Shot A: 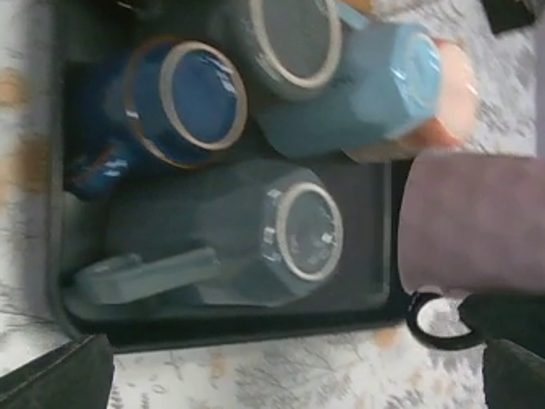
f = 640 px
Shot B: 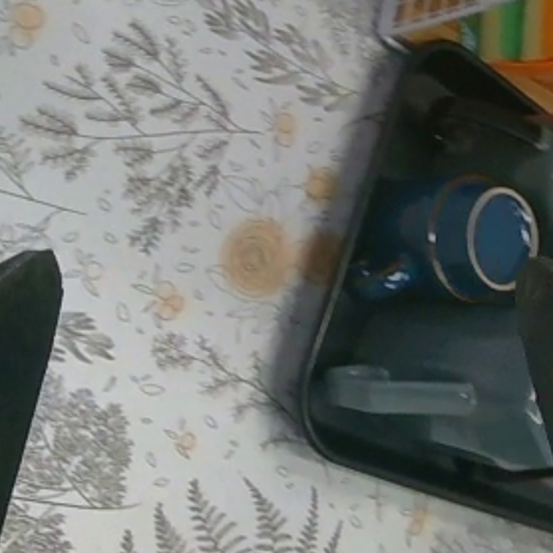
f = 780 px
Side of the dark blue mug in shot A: left.
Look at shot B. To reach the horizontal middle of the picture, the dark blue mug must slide left.
